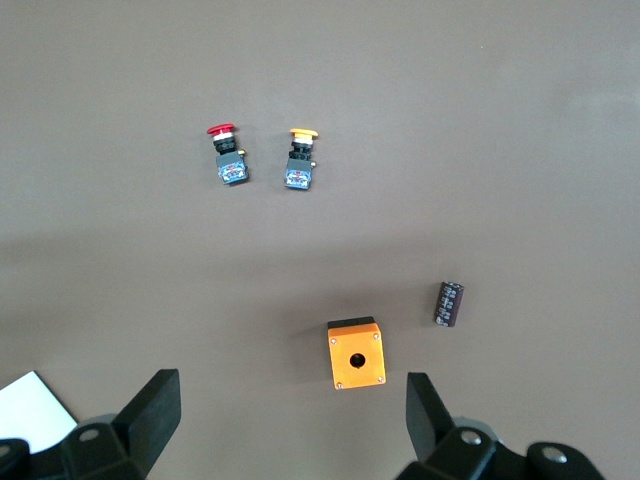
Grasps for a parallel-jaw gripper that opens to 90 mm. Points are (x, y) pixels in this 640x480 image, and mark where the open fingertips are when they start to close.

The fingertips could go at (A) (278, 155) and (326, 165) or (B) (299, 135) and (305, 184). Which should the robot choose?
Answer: A

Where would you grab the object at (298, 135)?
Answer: [[281, 156], [322, 163]]

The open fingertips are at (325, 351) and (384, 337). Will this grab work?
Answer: Yes

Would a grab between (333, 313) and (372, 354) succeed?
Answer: No

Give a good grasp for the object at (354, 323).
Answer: [[324, 355], [386, 347]]

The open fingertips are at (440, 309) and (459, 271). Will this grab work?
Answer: No

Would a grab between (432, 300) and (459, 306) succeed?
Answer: Yes

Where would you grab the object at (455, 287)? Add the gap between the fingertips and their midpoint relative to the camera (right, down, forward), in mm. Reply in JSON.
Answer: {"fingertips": [[432, 299], [461, 305]], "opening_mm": 46, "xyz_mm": [186, 91, 580]}

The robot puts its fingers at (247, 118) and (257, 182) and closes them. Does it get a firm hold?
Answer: No

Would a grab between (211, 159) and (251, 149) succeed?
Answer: Yes

